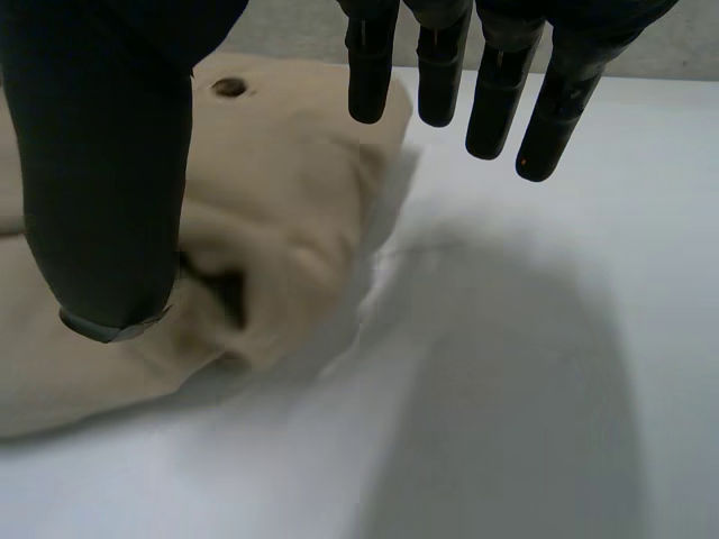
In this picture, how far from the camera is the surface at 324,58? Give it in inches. 27.9 inches
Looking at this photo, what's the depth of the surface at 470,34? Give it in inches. 23.6 inches
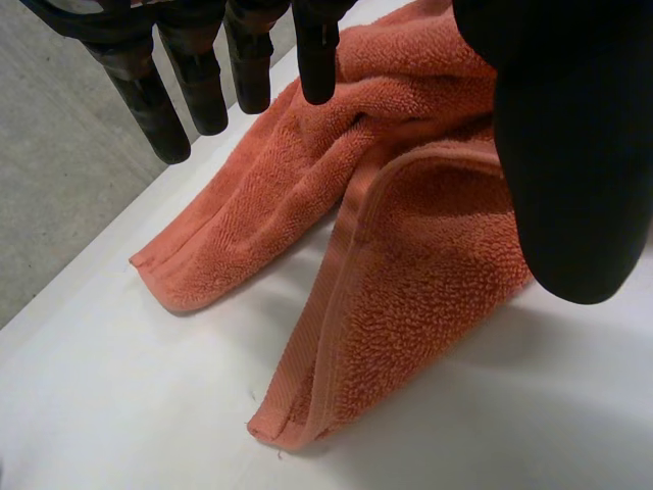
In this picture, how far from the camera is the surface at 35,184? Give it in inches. 21.0 inches
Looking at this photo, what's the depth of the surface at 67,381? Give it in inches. 11.4 inches
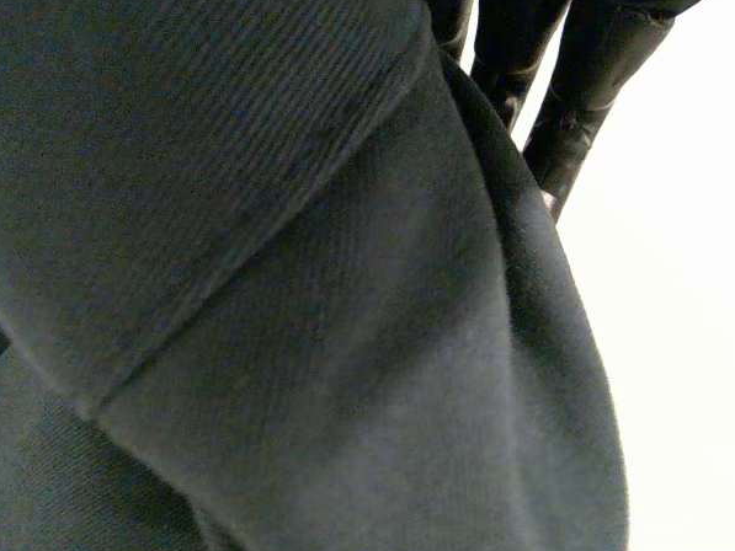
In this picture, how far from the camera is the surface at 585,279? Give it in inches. 19.0 inches
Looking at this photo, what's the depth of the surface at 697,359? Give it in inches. 17.8 inches
